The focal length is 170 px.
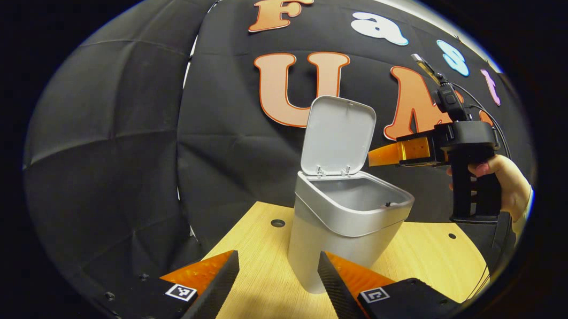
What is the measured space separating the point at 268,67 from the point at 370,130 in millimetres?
438

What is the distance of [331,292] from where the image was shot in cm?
8.2

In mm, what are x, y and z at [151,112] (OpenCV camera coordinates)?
(-481, -214, 470)

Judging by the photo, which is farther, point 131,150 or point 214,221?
point 214,221

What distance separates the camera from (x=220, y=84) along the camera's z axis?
59.0cm

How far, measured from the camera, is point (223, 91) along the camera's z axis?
0.599m

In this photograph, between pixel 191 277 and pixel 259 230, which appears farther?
pixel 259 230

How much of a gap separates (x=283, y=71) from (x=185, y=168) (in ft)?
1.974

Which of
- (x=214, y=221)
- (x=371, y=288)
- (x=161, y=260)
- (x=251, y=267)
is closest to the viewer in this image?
(x=371, y=288)

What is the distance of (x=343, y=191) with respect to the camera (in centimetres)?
47.2

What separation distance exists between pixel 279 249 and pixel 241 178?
39.0 centimetres

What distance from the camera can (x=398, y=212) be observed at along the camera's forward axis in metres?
0.257

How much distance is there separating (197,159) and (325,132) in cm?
55.0

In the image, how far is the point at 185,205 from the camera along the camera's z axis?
723mm

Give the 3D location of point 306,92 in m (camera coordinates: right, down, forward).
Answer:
(0.080, -0.271, 0.559)

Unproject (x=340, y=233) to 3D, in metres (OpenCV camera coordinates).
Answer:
(0.093, 0.133, 0.242)

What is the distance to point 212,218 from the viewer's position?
0.785 meters

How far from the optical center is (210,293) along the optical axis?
0.062 meters

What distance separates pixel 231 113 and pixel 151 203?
519 millimetres

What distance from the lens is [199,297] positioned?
0.173ft

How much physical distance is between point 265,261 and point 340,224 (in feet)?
1.069

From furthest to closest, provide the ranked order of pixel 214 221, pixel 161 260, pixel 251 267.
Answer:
pixel 214 221 → pixel 161 260 → pixel 251 267

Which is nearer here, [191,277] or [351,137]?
[191,277]
